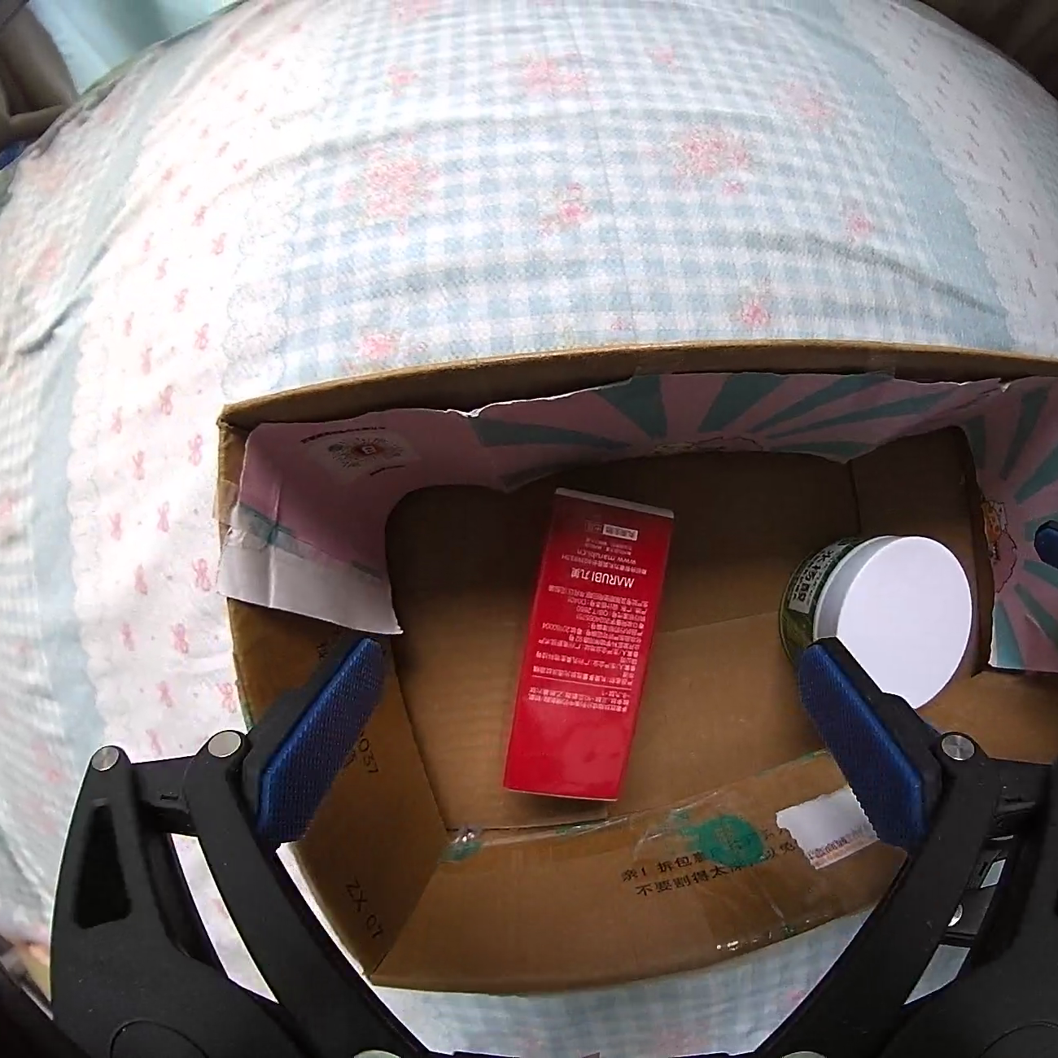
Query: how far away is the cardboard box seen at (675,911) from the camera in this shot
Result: roughly 11.6 centimeters
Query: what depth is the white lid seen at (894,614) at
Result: roughly 15.4 centimeters
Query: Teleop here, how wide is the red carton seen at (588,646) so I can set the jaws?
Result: roughly 4.0 centimeters
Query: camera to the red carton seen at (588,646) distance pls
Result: roughly 15.5 centimeters
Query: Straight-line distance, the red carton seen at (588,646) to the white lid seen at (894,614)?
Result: roughly 11.1 centimeters
